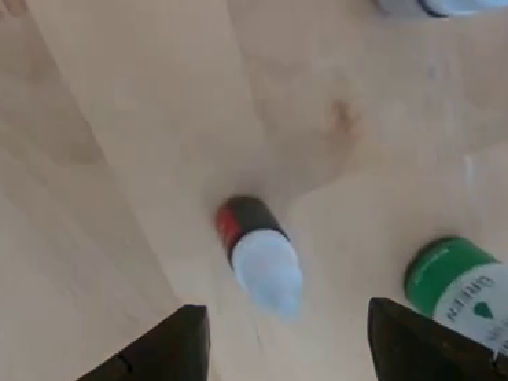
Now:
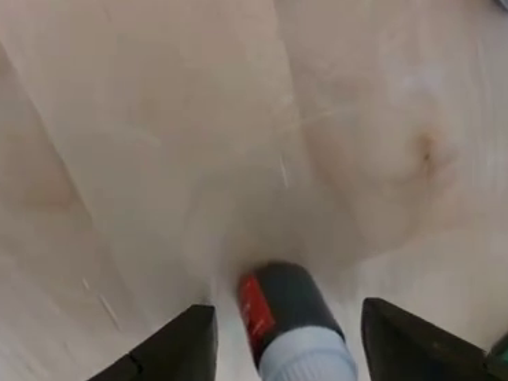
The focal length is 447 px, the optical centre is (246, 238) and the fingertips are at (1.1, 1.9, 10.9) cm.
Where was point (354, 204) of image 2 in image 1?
[295, 152]
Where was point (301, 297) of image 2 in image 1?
[260, 219]
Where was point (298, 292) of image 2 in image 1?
[258, 216]
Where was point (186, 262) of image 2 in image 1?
[178, 197]
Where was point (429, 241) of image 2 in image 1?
[352, 179]
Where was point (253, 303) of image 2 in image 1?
[226, 224]
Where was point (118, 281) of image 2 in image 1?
[129, 212]
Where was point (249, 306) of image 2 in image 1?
[223, 226]
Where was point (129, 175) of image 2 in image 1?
[135, 134]
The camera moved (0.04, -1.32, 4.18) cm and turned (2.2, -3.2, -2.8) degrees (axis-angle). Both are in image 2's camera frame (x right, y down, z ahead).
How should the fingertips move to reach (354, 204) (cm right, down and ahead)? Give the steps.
Same point in image 1: (295, 152)
Lens distortion: small
Corrected for the turn = (295, 152) rotated by (-2.2, 3.2, 2.8) degrees = (324, 172)
Shift in y = 172 − 204 = -32 px
Pixels from centre = 172 − 238 = -66 px
Depth = (focal length × move down − pixels from centre × move ahead) / shift = (447 × (-1.32) − (-66) × 4.18) / (-32) = (-590.04 − (-275.88)) / (-32) = -314.16 / (-32) = 9.8 cm
Right of the camera = (x − centre x) × depth / focal length = (354 − 246) × 9.8 / 447 = 2.4 cm
Down from the camera = (y − centre y) × depth / focal length = (204 − 238) × 9.8 / 447 = -0.7 cm
From the fingertips = (right, down, depth) − fingertips = (2.4, -0.7, 9.8) − (1.1, 1.9, 10.9) = (1.3, -2.6, -1.1) cm
Between the fingers? no
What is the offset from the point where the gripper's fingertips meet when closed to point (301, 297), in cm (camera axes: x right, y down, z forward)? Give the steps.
Same point in image 1: (260, 219)
Lens distortion: small
Corrected for the turn = (260, 219) rotated by (-2.2, 3.2, 2.8) degrees = (286, 237)
Shift in y = 237 − 297 = -60 px
Pixels from centre = 237 − 238 = -1 px
Depth = (focal length × move down − pixels from centre × move ahead) / shift = (447 × (-1.32) − (-1) × 4.18) / (-60) = (-590.04 − (-4.18)) / (-60) = -585.86 / (-60) = 9.8 cm
Right of the camera = (x − centre x) × depth / focal length = (301 − 246) × 9.8 / 447 = 1.2 cm
Down from the camera = (y − centre y) × depth / focal length = (297 − 238) × 9.8 / 447 = 1.3 cm
From the fingertips = (right, down, depth) − fingertips = (1.2, 1.3, 9.8) − (1.1, 1.9, 10.9) = (0.1, -0.6, -1.1) cm
Between the fingers? yes
